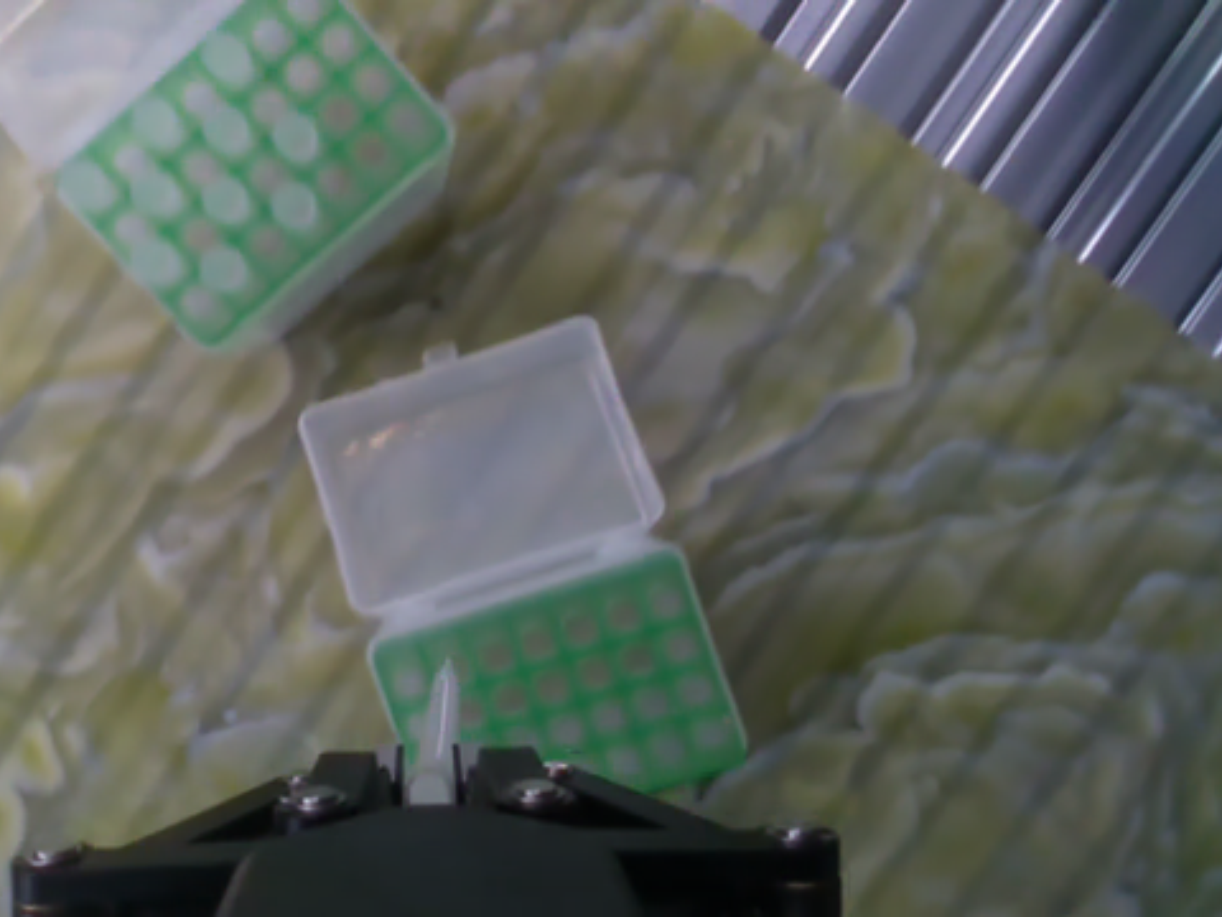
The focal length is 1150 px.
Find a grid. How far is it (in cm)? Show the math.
Position in the image: (245, 166)
Edges: (132, 277), (382, 53)
Size in the image = √((382 - 132)² + (277 - 53)²) = 336 px
Physical size ≈ 12.0 cm
Distance = focal length · physical size / size in the image = 1150 · 12.0 / 336 = 41.1 cm
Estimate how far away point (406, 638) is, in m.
0.43
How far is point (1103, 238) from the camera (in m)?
0.54
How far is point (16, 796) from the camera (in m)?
0.57
